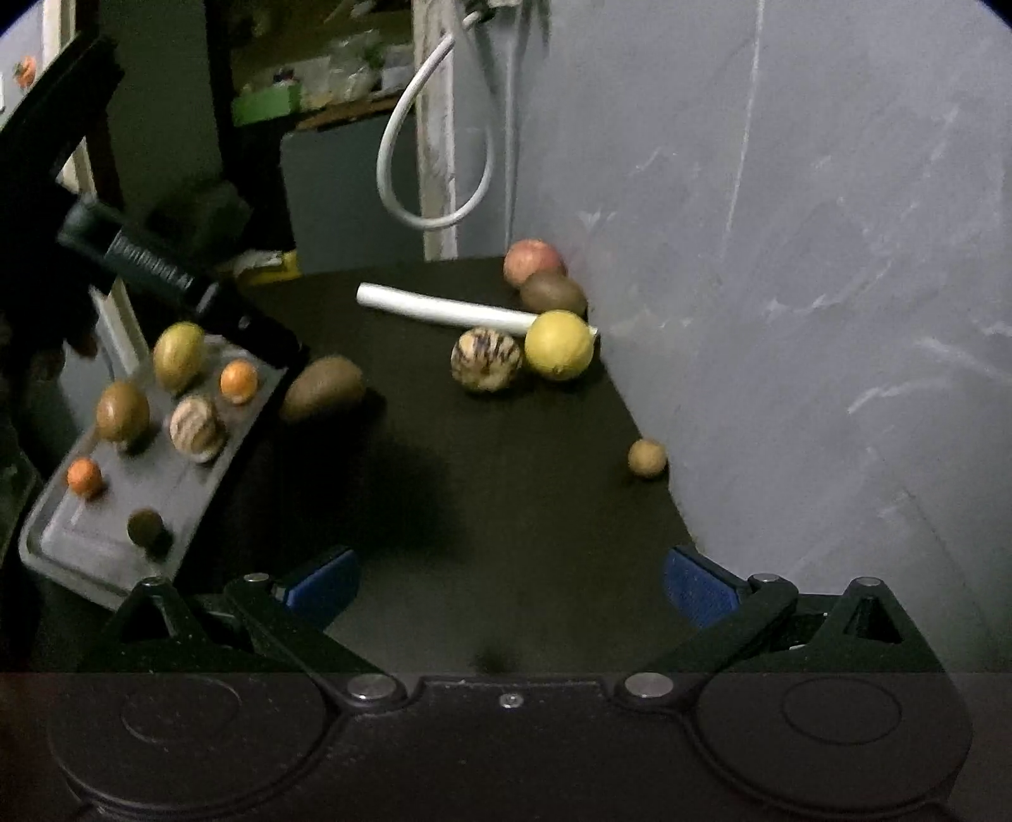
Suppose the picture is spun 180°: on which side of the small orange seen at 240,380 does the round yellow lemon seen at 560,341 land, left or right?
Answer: left
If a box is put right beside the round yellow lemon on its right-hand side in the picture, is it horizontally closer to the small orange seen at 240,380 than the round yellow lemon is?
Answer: no
